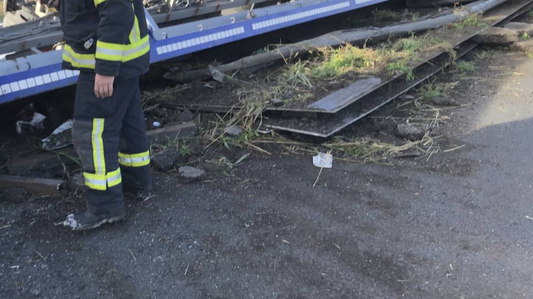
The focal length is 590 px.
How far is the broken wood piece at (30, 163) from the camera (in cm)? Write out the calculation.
Endpoints: (7, 169), (55, 154)
Real span ≈ 36.2 cm
Span in the image = √((55 - 7)² + (169 - 154)²) = 50 px
Distance from the camera = focal length · real span / span in the image = 590 · 36.2 / 50 = 427.2 cm
